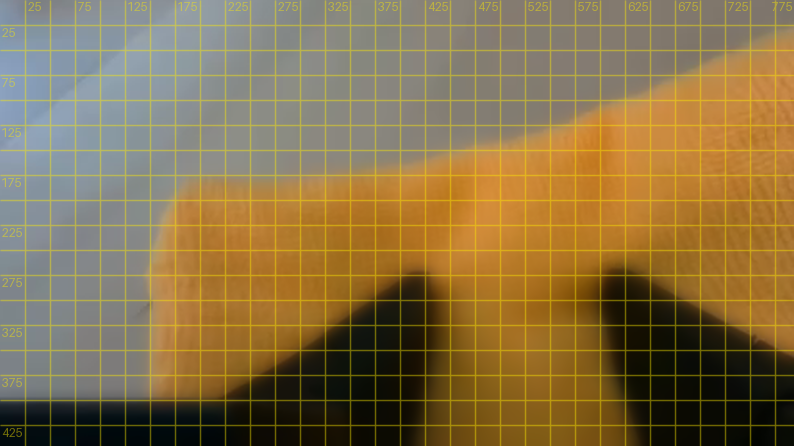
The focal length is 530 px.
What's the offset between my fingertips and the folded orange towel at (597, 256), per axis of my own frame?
Right: 0.6 inches, up: 0.5 inches, back: 0.0 inches.
